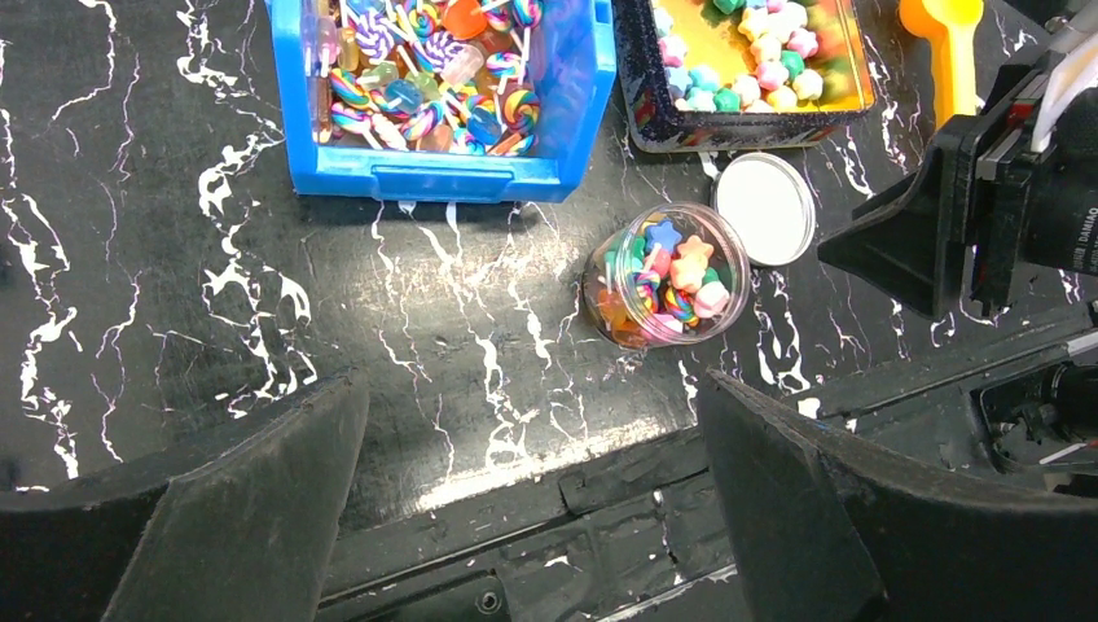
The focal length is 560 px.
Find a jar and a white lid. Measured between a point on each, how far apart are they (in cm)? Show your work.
Jar: pixel (642, 311), depth: about 32.6 cm
White lid: pixel (764, 204), depth: about 41.7 cm
Gap in the image plane: about 13.5 cm
Depth gap = 41.7 - 32.6 = 9.1 cm
Straight-line distance = sqrt(gap in the image plane^2 + depth gap^2) = sqrt(13.5^2 + 9.1^2) = 16.3 cm
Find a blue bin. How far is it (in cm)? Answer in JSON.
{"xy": [574, 64], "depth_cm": 28.7}
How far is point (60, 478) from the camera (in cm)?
27.1
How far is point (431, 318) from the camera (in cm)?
33.5
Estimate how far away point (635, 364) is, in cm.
37.0
